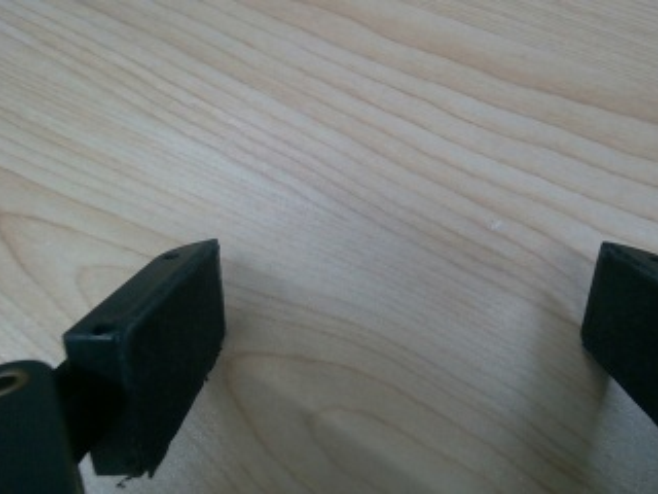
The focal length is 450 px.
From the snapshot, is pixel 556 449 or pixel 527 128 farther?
pixel 527 128

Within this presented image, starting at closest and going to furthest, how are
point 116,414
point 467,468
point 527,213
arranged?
point 116,414 → point 467,468 → point 527,213

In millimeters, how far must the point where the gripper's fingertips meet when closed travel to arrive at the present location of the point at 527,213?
38

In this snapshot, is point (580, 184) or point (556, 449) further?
point (580, 184)

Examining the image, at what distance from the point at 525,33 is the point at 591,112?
0.04 metres

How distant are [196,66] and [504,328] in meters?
0.12

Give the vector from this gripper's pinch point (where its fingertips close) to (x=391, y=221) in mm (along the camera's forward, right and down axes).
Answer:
(3, 0, -13)

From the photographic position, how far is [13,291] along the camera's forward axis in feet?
0.37

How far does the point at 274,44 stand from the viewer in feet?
0.48

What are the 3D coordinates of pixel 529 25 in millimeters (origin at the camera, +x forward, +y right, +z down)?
(146, 68, -75)

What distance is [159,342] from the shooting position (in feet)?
0.22

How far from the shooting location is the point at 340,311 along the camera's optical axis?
0.343ft

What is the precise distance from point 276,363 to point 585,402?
67 mm

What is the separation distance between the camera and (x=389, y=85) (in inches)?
5.37

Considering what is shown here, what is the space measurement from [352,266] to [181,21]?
0.11 meters

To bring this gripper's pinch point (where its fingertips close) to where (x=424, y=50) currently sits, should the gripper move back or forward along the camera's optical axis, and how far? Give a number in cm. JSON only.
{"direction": "forward", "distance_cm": 3.1}

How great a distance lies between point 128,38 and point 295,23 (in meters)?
0.06

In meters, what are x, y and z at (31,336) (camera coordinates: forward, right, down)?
(0.107, -0.068, 0.021)

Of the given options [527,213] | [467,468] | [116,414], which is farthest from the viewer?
[527,213]

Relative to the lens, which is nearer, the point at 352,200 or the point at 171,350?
the point at 171,350

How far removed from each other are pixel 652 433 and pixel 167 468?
0.327 ft

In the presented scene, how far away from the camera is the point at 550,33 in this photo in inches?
5.64

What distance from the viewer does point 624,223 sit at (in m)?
0.11

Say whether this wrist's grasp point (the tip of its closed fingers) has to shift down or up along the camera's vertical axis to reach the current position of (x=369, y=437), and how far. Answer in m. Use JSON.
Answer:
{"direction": "down", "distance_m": 0.033}

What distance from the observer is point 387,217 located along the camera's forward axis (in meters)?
0.12

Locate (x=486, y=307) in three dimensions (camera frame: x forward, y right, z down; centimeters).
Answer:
(10.2, 3.7, 1.4)

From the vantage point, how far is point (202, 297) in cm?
8.2
